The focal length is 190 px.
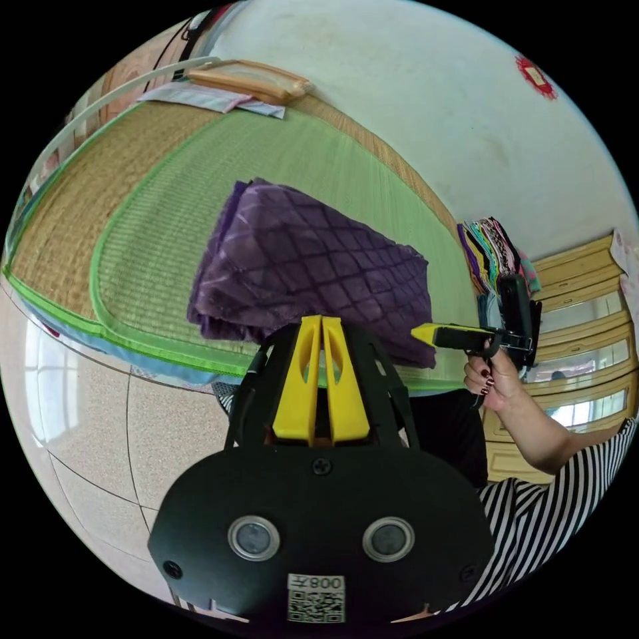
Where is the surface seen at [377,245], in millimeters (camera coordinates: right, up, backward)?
(79, 119, -258)

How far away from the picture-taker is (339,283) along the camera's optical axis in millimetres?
214

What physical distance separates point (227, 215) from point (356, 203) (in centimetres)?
26.8

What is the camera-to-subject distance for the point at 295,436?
61 mm

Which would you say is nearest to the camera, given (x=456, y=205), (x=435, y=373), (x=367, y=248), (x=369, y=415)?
(x=369, y=415)

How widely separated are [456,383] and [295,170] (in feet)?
2.086

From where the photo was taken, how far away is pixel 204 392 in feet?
1.851

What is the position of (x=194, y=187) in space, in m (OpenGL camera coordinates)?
(-0.171, 0.181, -0.170)

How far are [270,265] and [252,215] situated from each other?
53 mm

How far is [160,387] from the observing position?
1.587 feet

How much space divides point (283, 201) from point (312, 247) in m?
0.060

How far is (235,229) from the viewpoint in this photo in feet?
0.487

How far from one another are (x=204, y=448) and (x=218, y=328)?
2.258 ft

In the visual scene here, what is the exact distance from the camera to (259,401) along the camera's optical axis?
0.234 ft

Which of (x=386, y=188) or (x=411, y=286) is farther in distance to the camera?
(x=386, y=188)

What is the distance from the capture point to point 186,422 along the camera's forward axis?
1.672 feet

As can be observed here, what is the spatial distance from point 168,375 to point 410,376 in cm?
35.6

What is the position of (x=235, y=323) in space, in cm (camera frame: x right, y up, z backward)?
(-7.9, 0.1, -15.6)

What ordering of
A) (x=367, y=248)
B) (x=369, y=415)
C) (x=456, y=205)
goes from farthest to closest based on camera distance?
(x=456, y=205), (x=367, y=248), (x=369, y=415)

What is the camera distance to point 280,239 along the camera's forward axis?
0.553 ft

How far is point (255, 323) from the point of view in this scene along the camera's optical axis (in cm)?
16.2

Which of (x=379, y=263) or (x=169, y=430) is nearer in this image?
(x=379, y=263)

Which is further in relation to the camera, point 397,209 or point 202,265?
point 397,209
